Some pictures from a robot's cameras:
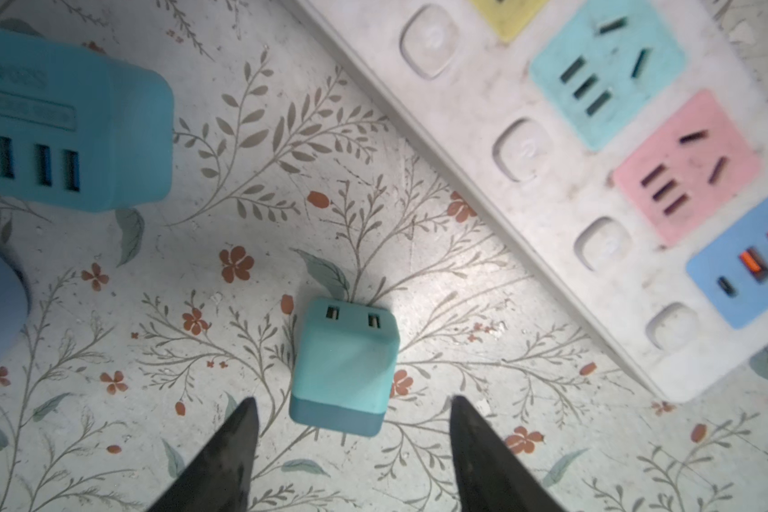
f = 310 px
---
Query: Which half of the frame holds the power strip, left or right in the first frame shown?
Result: right
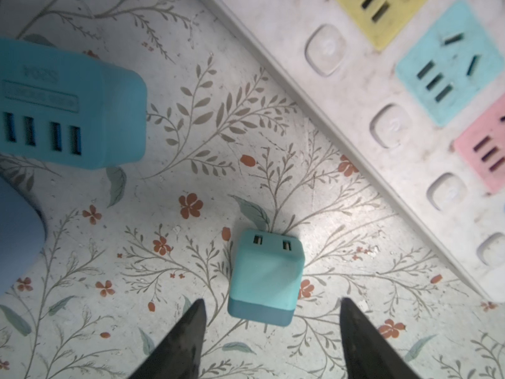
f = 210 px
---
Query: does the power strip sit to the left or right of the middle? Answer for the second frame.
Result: right
